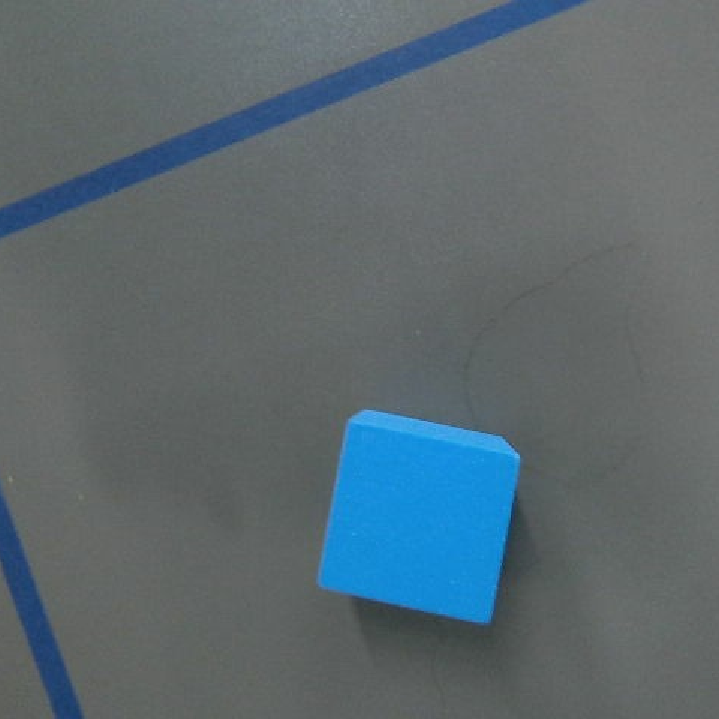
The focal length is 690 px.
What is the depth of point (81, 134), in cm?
24.7
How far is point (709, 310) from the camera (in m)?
0.24
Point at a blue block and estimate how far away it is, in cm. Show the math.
Pixel: (421, 508)
Endpoints: (333, 498), (505, 532)
Apparent span = sqrt((505 - 333)^2 + (532 - 498)^2) = 175 px
Real span ≈ 4.6 cm
Distance = focal length * real span / apparent span = 690 * 4.6 / 175 = 18.1 cm
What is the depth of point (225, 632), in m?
0.24
